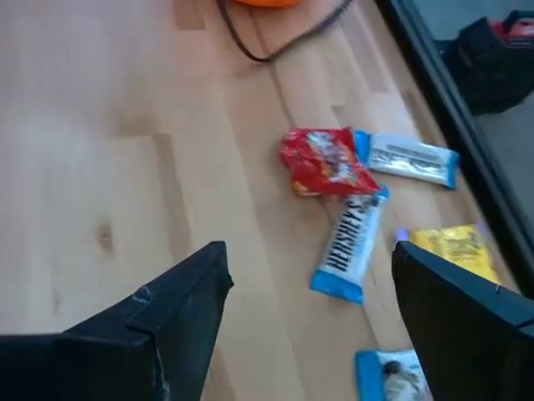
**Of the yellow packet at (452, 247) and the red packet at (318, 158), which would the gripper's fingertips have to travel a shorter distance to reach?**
the red packet

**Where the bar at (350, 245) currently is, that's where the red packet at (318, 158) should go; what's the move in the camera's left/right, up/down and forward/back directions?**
right by 0.021 meters, then down by 0.059 meters, then back by 0.010 meters

